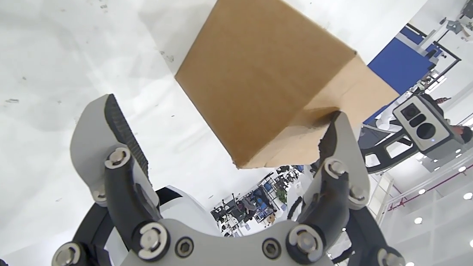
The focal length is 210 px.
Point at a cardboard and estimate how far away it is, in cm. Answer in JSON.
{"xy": [265, 76], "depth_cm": 10.5}
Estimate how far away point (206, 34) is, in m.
0.130
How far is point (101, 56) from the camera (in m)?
0.105
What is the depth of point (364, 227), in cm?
7.3
